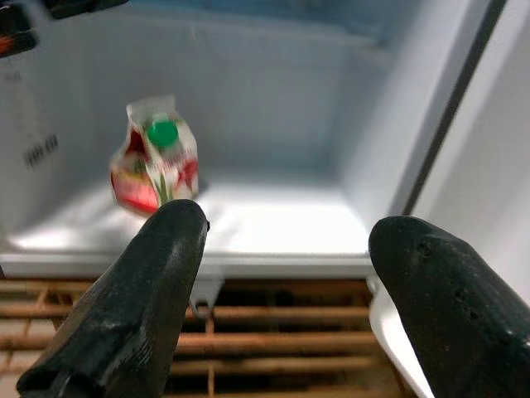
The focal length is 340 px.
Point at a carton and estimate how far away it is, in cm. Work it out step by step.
Pixel: (155, 157)
Endpoints: (111, 160), (197, 152)
Apparent size = √((197 − 111)² + (160 − 152)²) = 86 px
Physical size ≈ 8.5 cm
Depth = focal length × physical size ÷ apparent size = 340 × 8.5 ÷ 86 = 33.6 cm
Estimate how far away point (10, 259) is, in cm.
29.9
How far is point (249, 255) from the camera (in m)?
0.332
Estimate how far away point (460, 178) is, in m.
0.190
